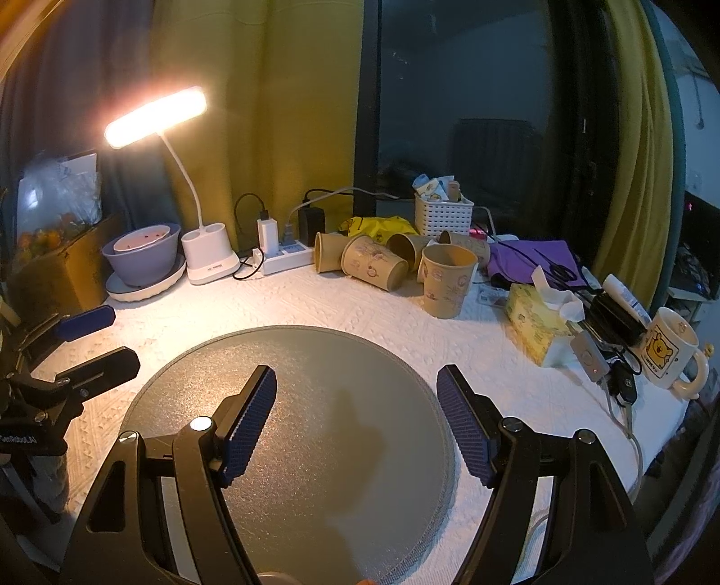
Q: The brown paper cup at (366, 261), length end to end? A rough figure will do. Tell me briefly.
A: That's around 10 cm.
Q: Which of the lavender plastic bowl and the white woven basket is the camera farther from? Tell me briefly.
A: The white woven basket is further away.
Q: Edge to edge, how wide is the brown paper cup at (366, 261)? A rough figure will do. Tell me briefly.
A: About 6 cm, judging by the image.
